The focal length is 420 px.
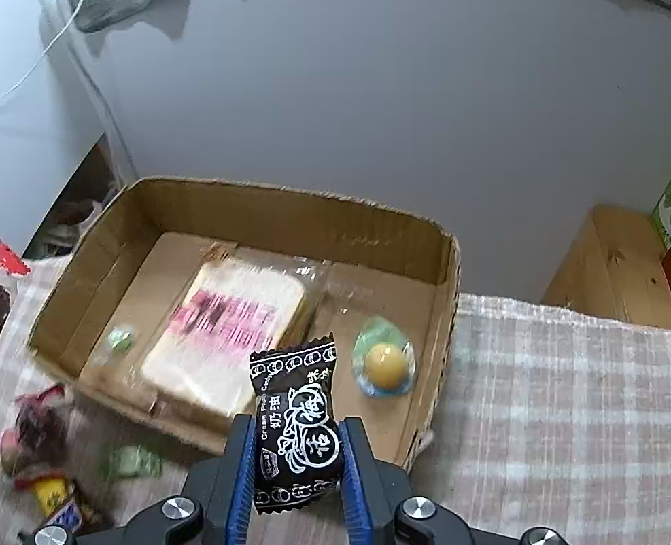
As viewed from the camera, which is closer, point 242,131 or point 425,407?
point 425,407

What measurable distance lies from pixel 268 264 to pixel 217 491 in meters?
0.256

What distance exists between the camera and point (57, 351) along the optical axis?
0.835ft

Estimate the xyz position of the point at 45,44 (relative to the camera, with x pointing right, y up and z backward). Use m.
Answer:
(-0.480, 0.420, -0.518)

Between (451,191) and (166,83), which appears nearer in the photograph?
(166,83)

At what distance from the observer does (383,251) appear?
297mm

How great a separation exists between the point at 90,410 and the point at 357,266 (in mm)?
231

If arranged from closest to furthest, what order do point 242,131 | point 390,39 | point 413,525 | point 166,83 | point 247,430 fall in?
1. point 413,525
2. point 247,430
3. point 390,39
4. point 166,83
5. point 242,131

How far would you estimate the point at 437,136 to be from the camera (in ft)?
2.192

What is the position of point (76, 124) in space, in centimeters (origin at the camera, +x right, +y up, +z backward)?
(-47.6, 29.9, -64.9)

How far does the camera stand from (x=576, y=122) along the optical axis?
0.578 m

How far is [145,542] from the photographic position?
0.183 feet

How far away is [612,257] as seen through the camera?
62.7 cm

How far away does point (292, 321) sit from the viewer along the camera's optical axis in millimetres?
259

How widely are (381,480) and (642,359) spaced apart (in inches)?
11.43

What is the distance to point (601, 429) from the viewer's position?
234mm

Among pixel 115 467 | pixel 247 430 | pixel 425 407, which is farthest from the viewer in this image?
pixel 115 467

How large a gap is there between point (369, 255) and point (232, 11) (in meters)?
0.475

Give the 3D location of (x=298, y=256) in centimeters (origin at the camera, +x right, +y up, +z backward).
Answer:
(-2.8, 1.3, -32.5)

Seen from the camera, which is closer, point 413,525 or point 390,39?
point 413,525

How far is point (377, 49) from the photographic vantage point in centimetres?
55.9

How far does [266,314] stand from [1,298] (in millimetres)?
157

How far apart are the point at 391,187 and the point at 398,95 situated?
0.202 m
